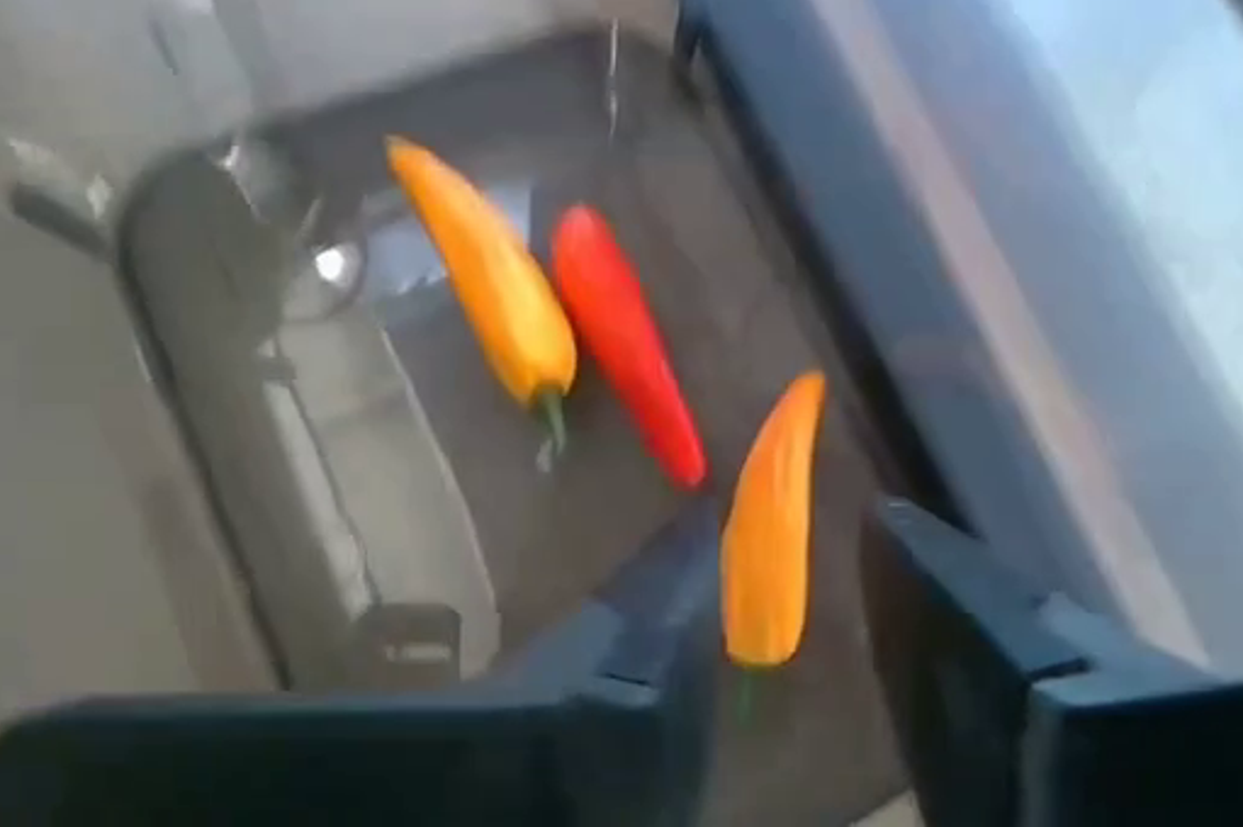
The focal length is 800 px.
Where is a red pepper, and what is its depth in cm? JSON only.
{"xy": [597, 276], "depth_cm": 15.1}
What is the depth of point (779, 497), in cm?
14.6
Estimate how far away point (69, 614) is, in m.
0.137
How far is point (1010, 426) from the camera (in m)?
0.146
